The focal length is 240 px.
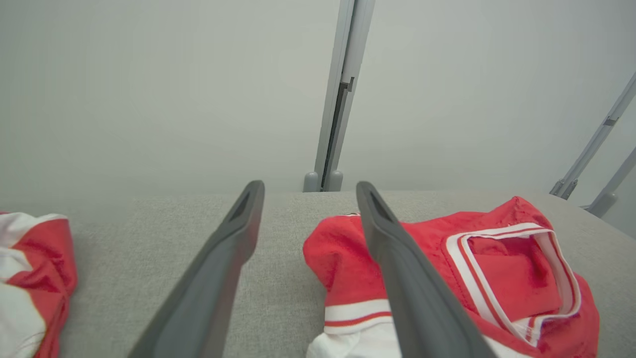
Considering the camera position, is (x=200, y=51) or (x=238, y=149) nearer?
(x=200, y=51)

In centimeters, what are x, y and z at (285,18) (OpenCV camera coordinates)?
(-6.9, -30.6, 49.1)

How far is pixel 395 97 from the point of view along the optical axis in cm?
63.8

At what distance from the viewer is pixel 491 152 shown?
0.798 metres

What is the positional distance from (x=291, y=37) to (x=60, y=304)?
0.528m

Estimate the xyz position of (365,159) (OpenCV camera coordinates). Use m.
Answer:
(0.136, -0.029, 0.720)

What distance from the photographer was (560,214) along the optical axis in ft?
1.409

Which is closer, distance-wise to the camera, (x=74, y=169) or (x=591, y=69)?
(x=74, y=169)

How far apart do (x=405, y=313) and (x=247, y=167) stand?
614 mm

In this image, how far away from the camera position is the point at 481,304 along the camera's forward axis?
171 mm

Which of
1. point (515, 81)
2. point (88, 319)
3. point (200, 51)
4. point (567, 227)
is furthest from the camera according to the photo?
point (515, 81)

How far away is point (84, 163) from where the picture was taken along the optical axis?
0.539 meters

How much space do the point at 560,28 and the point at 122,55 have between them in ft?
3.494

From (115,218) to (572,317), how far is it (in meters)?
0.476

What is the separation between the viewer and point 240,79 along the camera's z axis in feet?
1.735

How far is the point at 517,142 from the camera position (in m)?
0.801

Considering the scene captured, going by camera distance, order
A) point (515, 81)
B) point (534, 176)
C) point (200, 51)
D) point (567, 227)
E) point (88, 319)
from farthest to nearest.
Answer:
point (534, 176), point (515, 81), point (200, 51), point (567, 227), point (88, 319)

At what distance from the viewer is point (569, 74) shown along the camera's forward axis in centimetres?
70.9

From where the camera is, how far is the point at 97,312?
187 millimetres

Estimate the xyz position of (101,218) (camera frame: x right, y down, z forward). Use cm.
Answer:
(-26.1, 5.9, 28.0)

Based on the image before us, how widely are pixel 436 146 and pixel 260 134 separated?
0.520m

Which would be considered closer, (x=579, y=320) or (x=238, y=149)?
(x=579, y=320)

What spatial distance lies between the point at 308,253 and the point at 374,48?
53.1 cm
